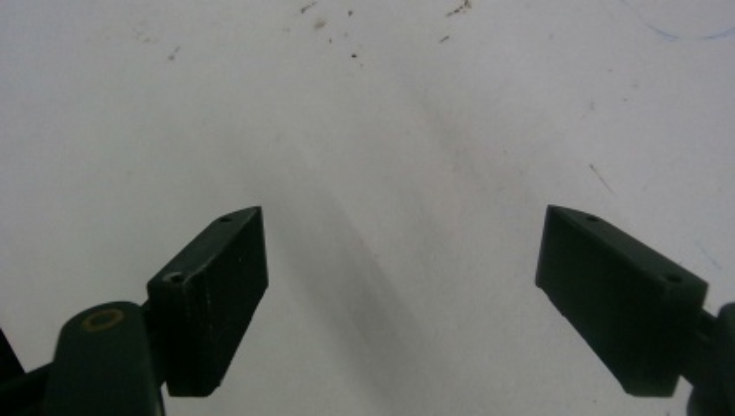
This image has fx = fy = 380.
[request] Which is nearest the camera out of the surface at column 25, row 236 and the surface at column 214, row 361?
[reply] The surface at column 214, row 361
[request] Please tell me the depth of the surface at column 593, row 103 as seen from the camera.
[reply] Roughly 16.2 cm
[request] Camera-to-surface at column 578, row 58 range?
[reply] Roughly 16.5 cm
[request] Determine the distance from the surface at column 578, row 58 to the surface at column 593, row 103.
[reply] Roughly 2.2 cm
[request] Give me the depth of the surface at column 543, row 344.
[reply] Roughly 14.8 cm
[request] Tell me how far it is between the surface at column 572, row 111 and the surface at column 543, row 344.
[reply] Roughly 9.8 cm
